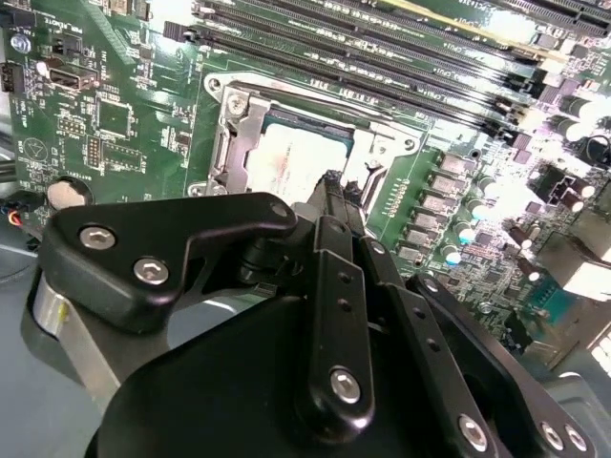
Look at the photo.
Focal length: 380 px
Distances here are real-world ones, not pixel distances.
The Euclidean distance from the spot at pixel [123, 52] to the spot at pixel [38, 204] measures four inches.
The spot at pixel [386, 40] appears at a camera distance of six inches.
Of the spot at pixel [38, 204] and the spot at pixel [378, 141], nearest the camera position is the spot at pixel [378, 141].
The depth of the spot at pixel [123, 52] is seven inches.
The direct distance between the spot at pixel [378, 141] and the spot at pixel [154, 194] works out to five inches.
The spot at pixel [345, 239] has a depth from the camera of five inches.
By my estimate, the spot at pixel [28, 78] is seven inches from the camera.
